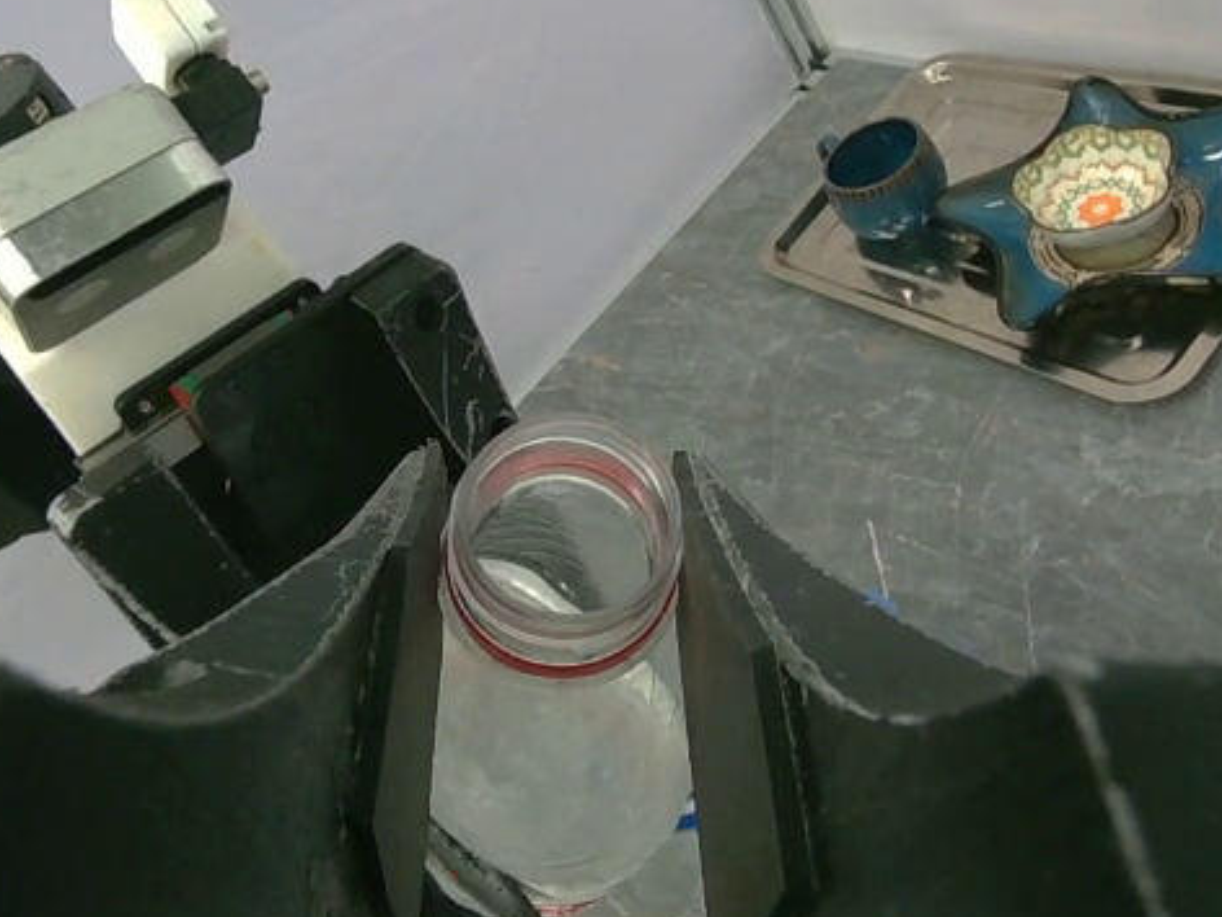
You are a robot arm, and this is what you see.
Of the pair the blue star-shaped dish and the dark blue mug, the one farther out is the dark blue mug.
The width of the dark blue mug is 3.3 inches.
